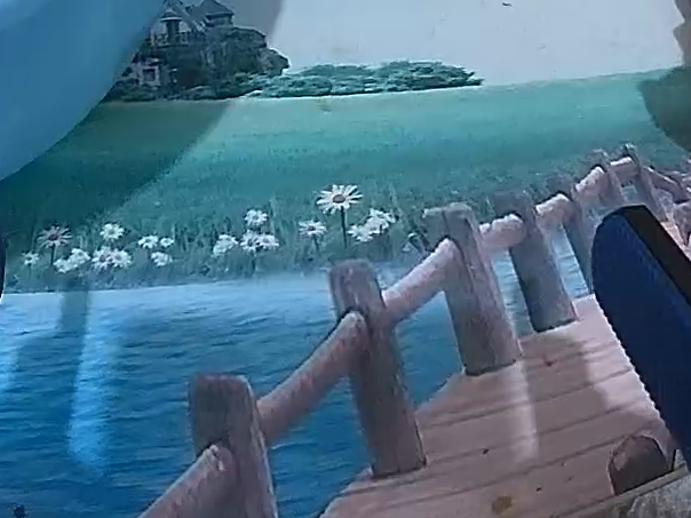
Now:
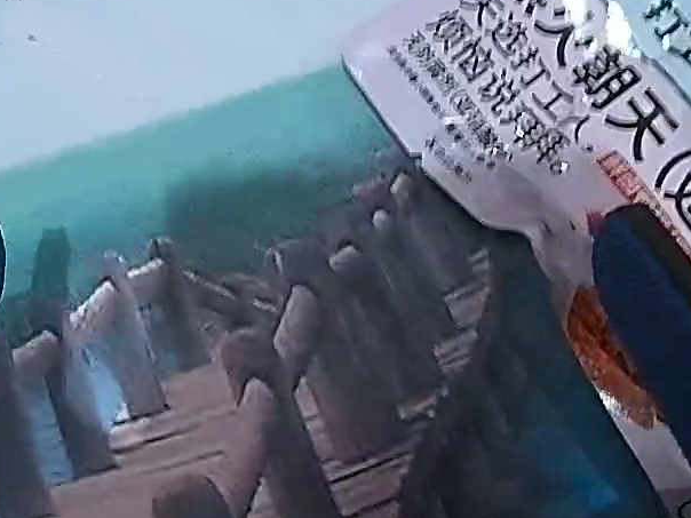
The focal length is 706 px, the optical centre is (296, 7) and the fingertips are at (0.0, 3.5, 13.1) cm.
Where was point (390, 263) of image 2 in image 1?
out of view
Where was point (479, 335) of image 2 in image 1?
out of view
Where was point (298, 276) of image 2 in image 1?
out of view
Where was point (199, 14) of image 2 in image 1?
[623, 17]
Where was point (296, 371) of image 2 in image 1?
out of view
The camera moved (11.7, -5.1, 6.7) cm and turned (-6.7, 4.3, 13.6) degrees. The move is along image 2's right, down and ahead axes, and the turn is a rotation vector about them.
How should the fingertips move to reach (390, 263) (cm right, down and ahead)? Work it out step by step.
Same point in image 1: out of view, so can't triangulate
Estimated depth ≈ 12.9 cm
Right of the camera ≈ 1.8 cm
Down from the camera ≈ 4.9 cm
Offset = (right, down, depth) − fingertips = (1.8, 4.9, 12.9) − (0.0, 3.5, 13.1) = (1.8, 1.4, -0.2) cm
If I closed now, would that point be between the fingertips? maybe
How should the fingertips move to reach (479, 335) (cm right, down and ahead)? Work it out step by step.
Same point in image 1: out of view, so can't triangulate
Estimated depth ≈ 11.8 cm
Right of the camera ≈ 3.4 cm
Down from the camera ≈ 6.1 cm
Offset = (right, down, depth) − fingertips = (3.4, 6.1, 11.8) − (0.0, 3.5, 13.1) = (3.4, 2.6, -1.3) cm
If I closed now, would that point be between the fingertips? no
